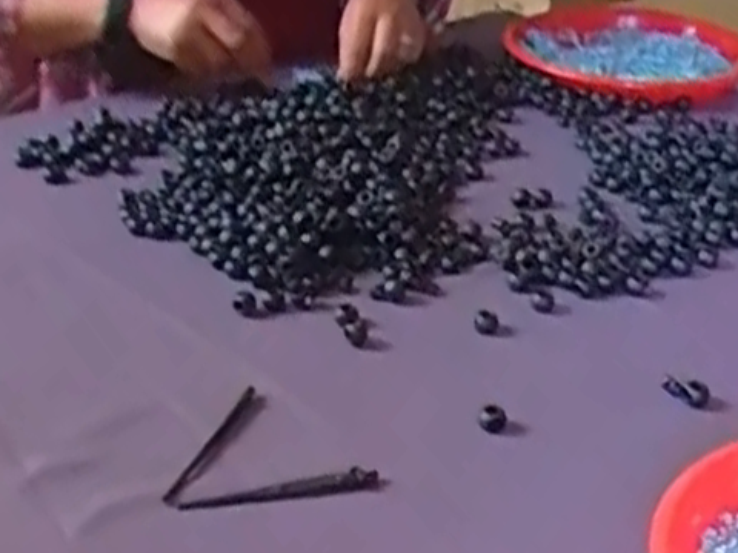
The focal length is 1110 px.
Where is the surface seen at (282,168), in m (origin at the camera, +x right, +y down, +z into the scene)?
(-0.067, -0.084, 0.854)

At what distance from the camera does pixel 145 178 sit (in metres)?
0.899

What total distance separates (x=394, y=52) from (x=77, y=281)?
37.5 cm

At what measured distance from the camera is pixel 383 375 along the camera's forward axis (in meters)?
0.663

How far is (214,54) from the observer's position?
1009mm

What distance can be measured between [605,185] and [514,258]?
15.3 centimetres

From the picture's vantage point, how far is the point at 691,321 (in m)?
0.720

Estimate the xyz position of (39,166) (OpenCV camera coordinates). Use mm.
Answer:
(-286, -95, 951)

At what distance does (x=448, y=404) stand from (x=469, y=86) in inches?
18.80

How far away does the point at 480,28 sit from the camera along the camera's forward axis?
1153 mm

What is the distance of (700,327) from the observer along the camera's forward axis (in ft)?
2.335

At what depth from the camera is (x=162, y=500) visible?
570mm

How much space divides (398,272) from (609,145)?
0.284 metres

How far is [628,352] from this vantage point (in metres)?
0.681

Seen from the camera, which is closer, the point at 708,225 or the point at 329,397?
the point at 329,397

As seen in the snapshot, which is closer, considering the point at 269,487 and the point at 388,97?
the point at 269,487

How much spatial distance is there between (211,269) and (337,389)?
0.166 meters

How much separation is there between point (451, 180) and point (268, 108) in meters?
0.173

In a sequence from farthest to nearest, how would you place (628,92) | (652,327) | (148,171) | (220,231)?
1. (628,92)
2. (148,171)
3. (220,231)
4. (652,327)

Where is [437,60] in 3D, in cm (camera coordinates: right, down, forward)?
(6.7, -21.3, 109.3)

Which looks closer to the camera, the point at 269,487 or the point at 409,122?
the point at 269,487

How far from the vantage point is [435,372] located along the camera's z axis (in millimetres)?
668

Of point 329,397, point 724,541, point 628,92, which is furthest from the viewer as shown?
point 628,92
